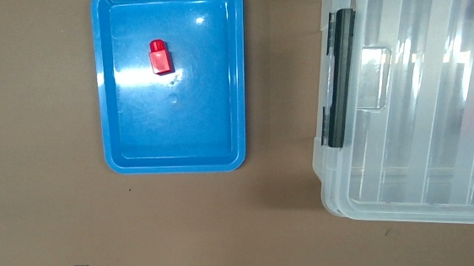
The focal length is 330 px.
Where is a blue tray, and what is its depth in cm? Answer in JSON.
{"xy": [176, 121], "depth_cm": 62.5}
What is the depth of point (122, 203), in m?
0.663
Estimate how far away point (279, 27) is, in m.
0.581
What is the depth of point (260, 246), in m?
0.667
